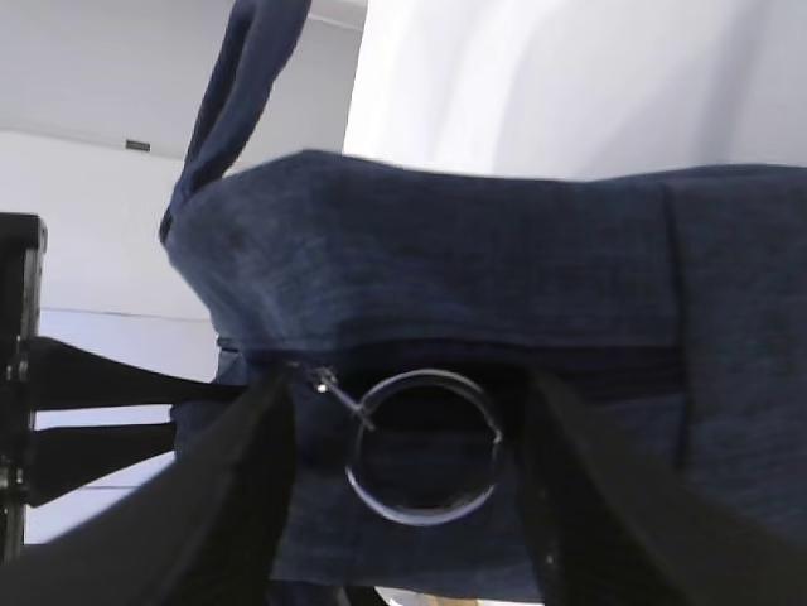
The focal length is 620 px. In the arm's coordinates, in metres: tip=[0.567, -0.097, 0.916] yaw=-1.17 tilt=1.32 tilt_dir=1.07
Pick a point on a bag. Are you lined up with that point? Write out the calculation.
Bag: pixel (651, 291)
Going straight down, the gripper lands at: (432, 413)
Offset right in the image ≈ 0.015 m
Offset up in the image ≈ 0.028 m
Image right, in the arm's axes = (cos(yaw), sin(yaw)) = (cos(-1.17), sin(-1.17)) = (0.390, -0.921)
Image up, in the arm's axes = (-sin(yaw), cos(yaw)) = (0.921, 0.390)
Move = offset right × image right + offset up × image up = 0.015 × (0.390, -0.921) + 0.028 × (0.921, 0.390) = (0.032, -0.003) m
Target = tip + move = (0.567, -0.097) + (0.032, -0.003) = (0.599, -0.100) m
Distance to move = √(0.032² + (-0.003)²) = 0.032 m
Lined up (within 0.02 m)? 0.032 ≥ 0.02, so no
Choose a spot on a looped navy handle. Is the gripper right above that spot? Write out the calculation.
Looped navy handle: pixel (265, 28)
Going straight down, the gripper lands at: (432, 413)
Offset right in the image ≈ -0.016 m
Offset up in the image ≈ 0.103 m
Image right, in the arm's axes = (cos(yaw), sin(yaw)) = (cos(-1.17), sin(-1.17)) = (0.390, -0.921)
Image up, in the arm's axes = (-sin(yaw), cos(yaw)) = (0.921, 0.390)
Move = offset right × image right + offset up × image up = -0.016 × (0.390, -0.921) + 0.103 × (0.921, 0.390) = (0.089, 0.055) m
Target = tip + move = (0.567, -0.097) + (0.089, 0.055) = (0.656, -0.042) m
Distance to move = √(0.089² + 0.055²) = 0.105 m
Lined up (within 0.02 m)? 0.105 ≥ 0.02, so no
